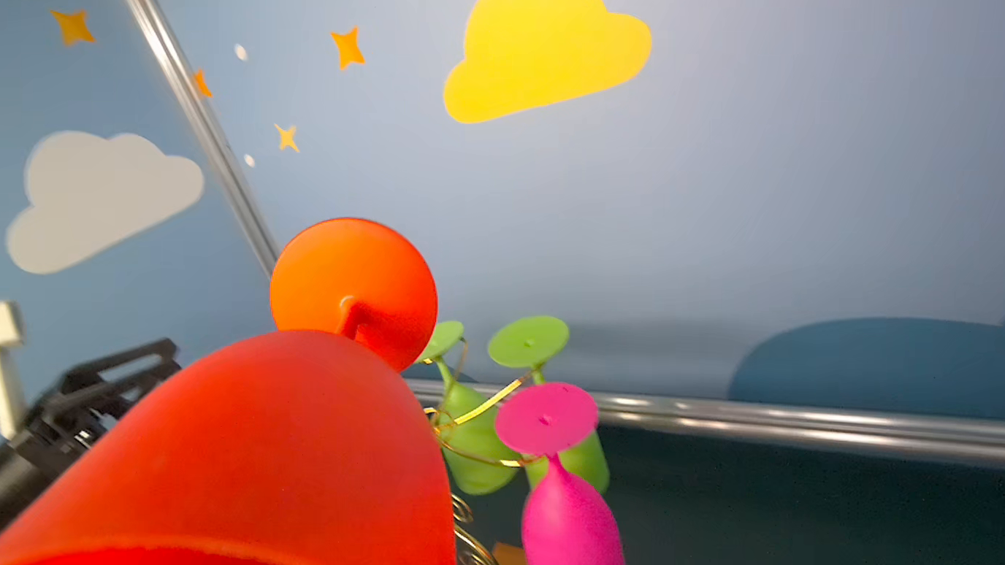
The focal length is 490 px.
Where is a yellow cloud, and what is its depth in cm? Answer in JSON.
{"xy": [551, 49], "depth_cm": 54.9}
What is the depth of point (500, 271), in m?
0.745
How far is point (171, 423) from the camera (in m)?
0.079
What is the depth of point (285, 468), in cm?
7.3
